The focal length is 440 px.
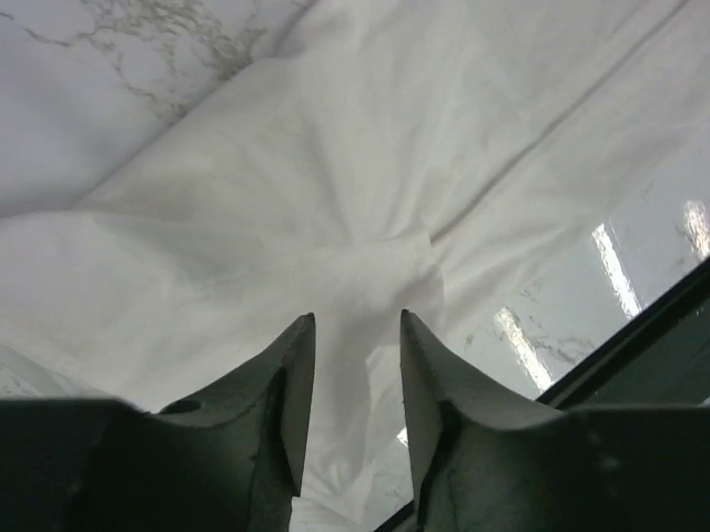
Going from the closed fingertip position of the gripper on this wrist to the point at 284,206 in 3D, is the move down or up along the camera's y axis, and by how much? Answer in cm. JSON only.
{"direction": "up", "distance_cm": 5.3}

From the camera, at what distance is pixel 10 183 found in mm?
204

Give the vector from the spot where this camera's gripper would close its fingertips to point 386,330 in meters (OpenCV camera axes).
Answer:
(0.019, 0.024, 0.143)

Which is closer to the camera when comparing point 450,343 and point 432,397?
point 432,397

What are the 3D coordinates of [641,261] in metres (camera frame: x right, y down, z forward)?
(0.225, -0.006, 0.346)

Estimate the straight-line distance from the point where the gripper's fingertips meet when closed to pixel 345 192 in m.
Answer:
0.119

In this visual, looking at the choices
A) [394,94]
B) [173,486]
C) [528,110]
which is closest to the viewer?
[173,486]

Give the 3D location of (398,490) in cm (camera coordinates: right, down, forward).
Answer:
(3.0, 18.0, 35.0)

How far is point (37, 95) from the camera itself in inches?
7.73

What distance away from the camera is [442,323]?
30.1cm

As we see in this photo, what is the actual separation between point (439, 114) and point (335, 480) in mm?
267

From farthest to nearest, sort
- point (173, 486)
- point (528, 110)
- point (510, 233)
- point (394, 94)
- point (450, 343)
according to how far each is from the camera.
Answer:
1. point (450, 343)
2. point (510, 233)
3. point (528, 110)
4. point (394, 94)
5. point (173, 486)

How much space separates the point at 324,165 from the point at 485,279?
138mm

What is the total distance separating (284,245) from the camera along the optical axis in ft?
0.832

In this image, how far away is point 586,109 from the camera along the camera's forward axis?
28.3cm

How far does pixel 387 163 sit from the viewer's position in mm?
251

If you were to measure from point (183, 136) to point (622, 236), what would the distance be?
1.032ft

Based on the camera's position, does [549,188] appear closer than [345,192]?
No

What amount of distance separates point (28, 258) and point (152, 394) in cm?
10.1

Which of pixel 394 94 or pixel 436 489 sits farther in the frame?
pixel 394 94

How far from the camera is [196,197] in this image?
0.759 feet

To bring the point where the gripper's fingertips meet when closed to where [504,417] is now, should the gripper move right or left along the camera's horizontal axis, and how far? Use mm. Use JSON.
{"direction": "right", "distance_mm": 24}

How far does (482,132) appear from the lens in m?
0.264

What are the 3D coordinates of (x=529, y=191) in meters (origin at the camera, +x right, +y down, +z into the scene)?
(0.112, -0.051, 0.288)

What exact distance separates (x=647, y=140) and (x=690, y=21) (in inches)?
3.01

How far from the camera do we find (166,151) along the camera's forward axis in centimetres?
21.9

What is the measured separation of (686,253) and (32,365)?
47.1 cm
